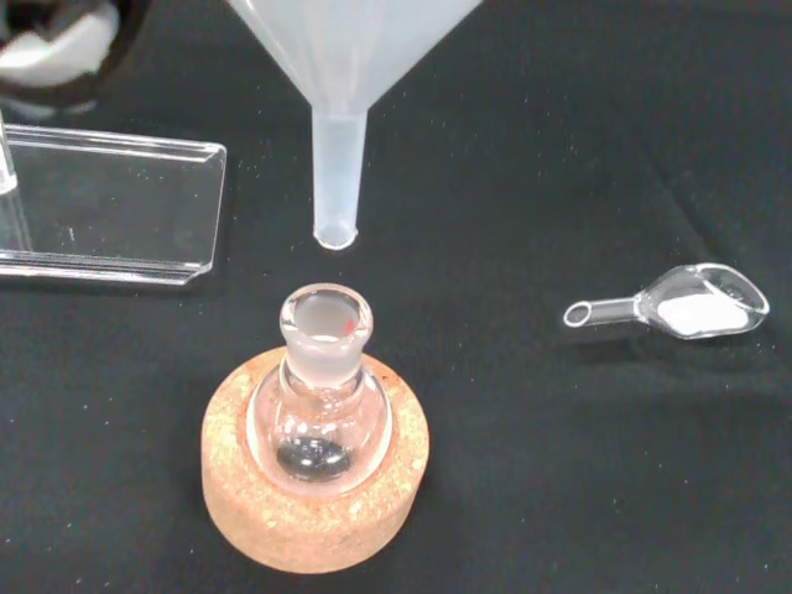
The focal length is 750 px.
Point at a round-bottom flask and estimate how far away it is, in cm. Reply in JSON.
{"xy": [319, 423], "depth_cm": 24.1}
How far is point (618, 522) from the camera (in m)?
0.292
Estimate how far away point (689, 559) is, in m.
0.286
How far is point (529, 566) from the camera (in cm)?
27.3
